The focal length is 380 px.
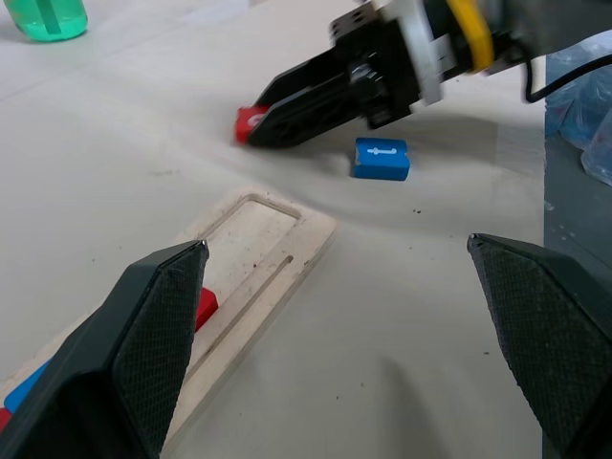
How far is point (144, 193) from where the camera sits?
208 millimetres

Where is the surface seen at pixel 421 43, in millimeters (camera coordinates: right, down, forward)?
(56, -93, 185)

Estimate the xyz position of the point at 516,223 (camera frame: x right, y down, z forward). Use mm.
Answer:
(108, -4, 194)

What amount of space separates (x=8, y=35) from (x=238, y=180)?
380 millimetres

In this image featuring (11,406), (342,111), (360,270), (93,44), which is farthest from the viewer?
(93,44)

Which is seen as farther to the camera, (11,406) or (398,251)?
(398,251)

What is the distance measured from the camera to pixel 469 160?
0.234 m

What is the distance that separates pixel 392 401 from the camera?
0.128m

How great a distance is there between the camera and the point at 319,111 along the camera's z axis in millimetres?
212

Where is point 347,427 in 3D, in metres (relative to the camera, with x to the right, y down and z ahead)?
(0.013, 0.065, 0.121)

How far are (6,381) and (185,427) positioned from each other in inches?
2.68

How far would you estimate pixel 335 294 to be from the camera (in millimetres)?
160

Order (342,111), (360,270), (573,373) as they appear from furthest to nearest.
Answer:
(342,111)
(360,270)
(573,373)

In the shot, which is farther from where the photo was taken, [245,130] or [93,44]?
[93,44]

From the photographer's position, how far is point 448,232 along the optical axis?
188mm

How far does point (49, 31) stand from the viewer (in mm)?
372

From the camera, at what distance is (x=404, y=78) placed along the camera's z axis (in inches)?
7.77

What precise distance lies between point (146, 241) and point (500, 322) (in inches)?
6.15

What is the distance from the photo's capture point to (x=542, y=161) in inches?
9.32

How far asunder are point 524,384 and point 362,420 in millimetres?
60

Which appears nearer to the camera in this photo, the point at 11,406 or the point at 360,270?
the point at 11,406

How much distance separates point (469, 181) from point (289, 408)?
0.163 meters

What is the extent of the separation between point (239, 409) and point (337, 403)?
33mm
